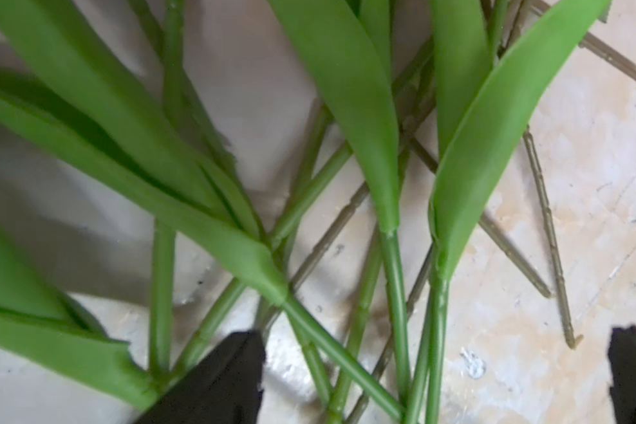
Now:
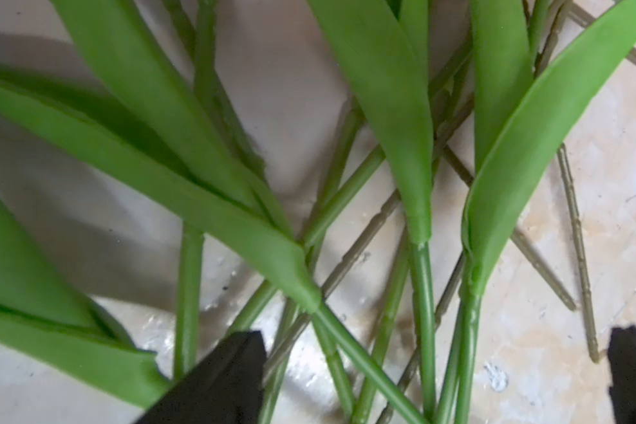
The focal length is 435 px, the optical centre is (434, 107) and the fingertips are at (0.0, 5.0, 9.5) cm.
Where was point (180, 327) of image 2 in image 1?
[154, 320]
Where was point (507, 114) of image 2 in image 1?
[467, 104]
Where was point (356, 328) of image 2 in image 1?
[331, 319]
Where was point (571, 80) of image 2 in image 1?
[526, 68]
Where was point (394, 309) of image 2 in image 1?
[369, 299]
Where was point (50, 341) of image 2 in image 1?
[23, 333]
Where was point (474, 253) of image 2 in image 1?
[440, 239]
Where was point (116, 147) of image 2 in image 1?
[81, 147]
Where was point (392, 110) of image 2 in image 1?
[356, 104]
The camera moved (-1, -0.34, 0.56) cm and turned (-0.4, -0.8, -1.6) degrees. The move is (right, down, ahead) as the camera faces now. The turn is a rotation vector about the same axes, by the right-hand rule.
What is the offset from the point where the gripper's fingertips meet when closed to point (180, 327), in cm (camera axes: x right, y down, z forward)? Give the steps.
In image 1: (154, 320)
Lens distortion: small
Without the rotation = (154, 320) rotated by (0.4, 0.8, 1.6) degrees = (158, 307)
Parallax in x = 158 - 180 = -22 px
Pixels from centre = 158 - 434 = -276 px
Depth = (focal length * move right - pixels from centre * move ahead) / parallax = (435 * (-1) - (-276) * 0.56) / (-22) = (-435 - (-154.56)) / (-22) = -280.44 / (-22) = 12.7 cm
Right of the camera: about -7.4 cm
Down from the camera: about 6.0 cm
From the fingertips = (right, down, depth) - fingertips = (-7.4, 6.0, 12.7) - (0.0, 5.0, 9.5) = (-7.4, 1.0, 3.2) cm
Between the fingers? no
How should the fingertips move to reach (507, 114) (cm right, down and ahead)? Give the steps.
In image 1: (467, 104)
Lens distortion: small
Without the rotation = (467, 104) rotated by (0.4, 0.8, 1.6) degrees = (473, 102)
Parallax in x = 473 - 507 = -34 px
Pixels from centre = 473 - 434 = 39 px
Depth = (focal length * move right - pixels from centre * move ahead) / parallax = (435 * (-1) - 39 * 0.56) / (-34) = (-435 - 21.84) / (-34) = -456.84 / (-34) = 13.4 cm
Right of the camera = (x - centre x) * depth / focal length = (507 - 434) * 13.4 / 435 = 2.2 cm
Down from the camera = (y - centre y) * depth / focal length = (114 - 107) * 13.4 / 435 = 0.2 cm
From the fingertips = (right, down, depth) - fingertips = (2.2, 0.2, 13.4) - (0.0, 5.0, 9.5) = (2.2, -4.8, 3.9) cm
Between the fingers? no
